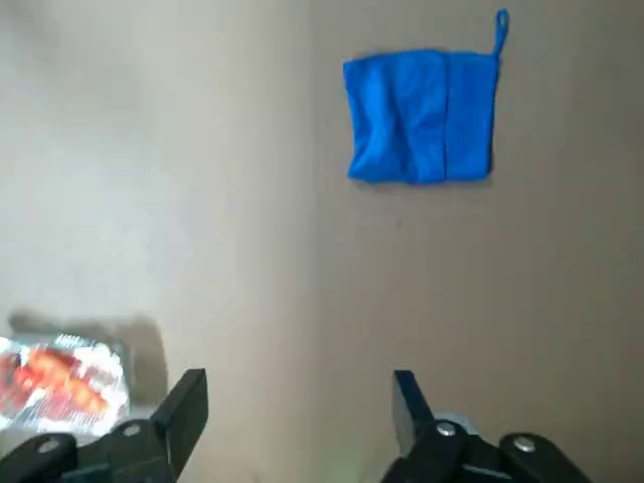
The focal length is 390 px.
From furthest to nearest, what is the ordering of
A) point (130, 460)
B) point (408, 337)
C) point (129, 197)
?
1. point (408, 337)
2. point (129, 197)
3. point (130, 460)

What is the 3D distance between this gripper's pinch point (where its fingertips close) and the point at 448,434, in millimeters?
71

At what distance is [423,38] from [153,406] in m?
0.641

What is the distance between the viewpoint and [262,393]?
588mm

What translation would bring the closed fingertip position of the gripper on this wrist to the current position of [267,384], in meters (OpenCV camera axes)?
(-0.076, 0.158, 0.427)

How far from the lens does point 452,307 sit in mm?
527

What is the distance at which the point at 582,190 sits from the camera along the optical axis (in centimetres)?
47.0

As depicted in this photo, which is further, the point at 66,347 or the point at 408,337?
the point at 66,347

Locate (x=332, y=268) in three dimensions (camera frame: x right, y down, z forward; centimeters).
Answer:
(1.2, 3.3, 52.0)

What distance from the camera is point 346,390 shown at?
57.7 centimetres

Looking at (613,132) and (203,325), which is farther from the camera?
(203,325)

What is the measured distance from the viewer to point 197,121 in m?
0.473

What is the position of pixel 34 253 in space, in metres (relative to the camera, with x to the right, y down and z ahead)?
(-0.403, 0.014, 0.539)

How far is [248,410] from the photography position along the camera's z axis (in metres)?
0.599

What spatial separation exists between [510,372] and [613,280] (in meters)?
0.182

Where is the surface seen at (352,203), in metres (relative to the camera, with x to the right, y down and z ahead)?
(0.037, -0.050, 0.494)

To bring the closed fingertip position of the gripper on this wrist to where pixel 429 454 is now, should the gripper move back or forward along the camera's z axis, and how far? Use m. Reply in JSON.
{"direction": "back", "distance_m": 0.067}

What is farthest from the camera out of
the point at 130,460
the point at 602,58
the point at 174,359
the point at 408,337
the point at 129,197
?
the point at 174,359

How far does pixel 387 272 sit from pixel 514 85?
0.266 m

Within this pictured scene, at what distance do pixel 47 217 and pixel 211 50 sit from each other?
316 mm

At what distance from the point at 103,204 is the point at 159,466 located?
512 millimetres

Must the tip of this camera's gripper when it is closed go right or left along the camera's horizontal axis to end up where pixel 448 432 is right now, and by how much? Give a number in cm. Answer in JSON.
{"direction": "right", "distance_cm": 4.0}

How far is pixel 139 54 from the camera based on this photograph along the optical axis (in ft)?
1.491

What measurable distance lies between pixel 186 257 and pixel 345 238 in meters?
0.217

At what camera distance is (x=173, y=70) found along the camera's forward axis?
18.01 inches

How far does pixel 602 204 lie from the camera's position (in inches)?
18.64
